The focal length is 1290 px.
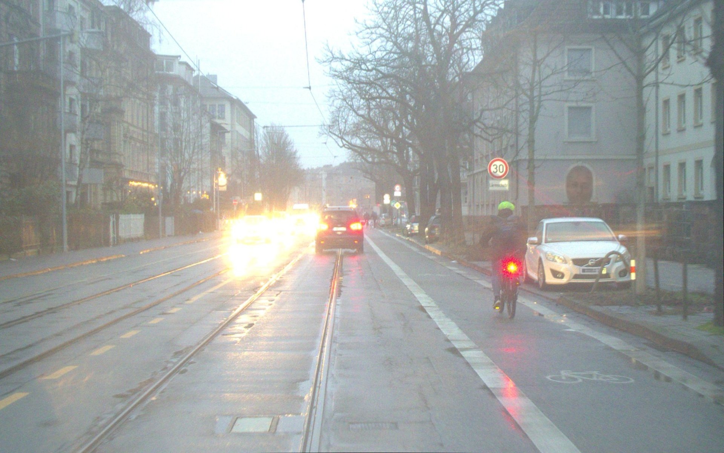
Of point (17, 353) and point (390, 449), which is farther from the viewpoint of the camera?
point (17, 353)

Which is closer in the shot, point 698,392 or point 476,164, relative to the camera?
point 698,392

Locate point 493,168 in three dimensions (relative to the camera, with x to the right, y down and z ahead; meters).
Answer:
(3.83, -1.51, 37.02)

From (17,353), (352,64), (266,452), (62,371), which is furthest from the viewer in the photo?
(352,64)

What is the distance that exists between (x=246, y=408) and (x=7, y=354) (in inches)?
223

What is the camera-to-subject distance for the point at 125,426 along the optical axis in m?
9.81

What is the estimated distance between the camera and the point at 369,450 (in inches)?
344

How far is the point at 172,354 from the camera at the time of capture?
15.0 meters

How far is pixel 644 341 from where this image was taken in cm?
1611

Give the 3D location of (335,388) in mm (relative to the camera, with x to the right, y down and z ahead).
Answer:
(-225, 1532, 11952)

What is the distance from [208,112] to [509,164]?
3452 centimetres

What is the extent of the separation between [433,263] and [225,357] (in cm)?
2301

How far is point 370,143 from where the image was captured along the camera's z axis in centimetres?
3727

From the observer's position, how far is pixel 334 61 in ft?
188

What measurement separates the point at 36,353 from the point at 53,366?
124 centimetres

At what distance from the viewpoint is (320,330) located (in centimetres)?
1761

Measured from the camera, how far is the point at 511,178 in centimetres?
3698

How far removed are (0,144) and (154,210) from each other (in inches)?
826

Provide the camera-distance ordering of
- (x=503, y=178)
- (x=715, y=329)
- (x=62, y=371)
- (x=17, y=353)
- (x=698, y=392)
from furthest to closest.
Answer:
(x=503, y=178)
(x=715, y=329)
(x=17, y=353)
(x=62, y=371)
(x=698, y=392)

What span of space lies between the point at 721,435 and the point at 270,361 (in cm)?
587

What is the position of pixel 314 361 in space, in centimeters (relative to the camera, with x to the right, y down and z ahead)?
(-49, 150, 1402)

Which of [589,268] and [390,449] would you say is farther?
[589,268]

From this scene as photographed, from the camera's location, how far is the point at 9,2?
2533 inches
